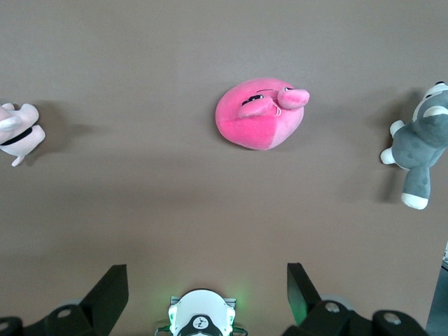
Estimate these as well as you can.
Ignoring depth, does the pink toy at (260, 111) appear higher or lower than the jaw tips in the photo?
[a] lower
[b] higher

b

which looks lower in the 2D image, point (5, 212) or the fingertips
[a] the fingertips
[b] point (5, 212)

a

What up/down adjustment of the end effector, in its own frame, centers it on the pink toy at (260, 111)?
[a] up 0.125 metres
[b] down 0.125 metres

a

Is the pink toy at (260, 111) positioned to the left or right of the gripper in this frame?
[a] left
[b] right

b

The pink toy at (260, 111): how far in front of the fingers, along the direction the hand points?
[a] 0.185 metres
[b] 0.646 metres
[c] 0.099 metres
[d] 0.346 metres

d

